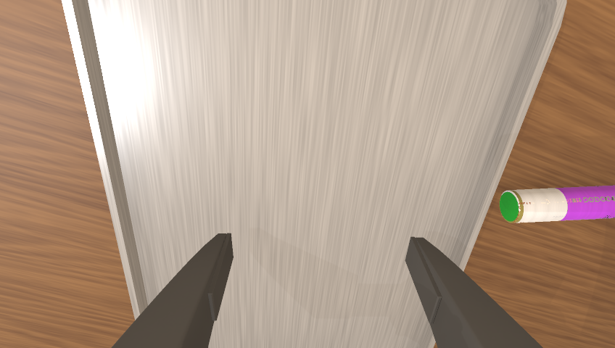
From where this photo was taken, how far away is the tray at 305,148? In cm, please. About 13.1cm.
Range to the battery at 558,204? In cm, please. About 13.5cm.
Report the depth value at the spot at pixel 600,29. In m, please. About 0.117m.
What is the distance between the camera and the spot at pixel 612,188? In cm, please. About 13.9cm.
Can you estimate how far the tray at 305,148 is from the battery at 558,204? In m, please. About 0.107m.
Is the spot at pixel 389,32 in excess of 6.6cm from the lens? Yes.
